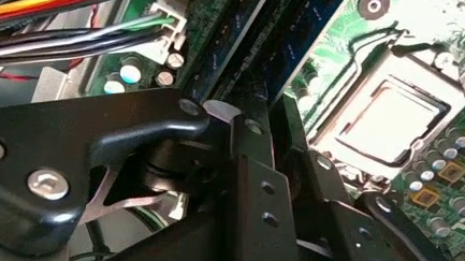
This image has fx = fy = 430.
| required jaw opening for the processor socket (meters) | 0.06 |
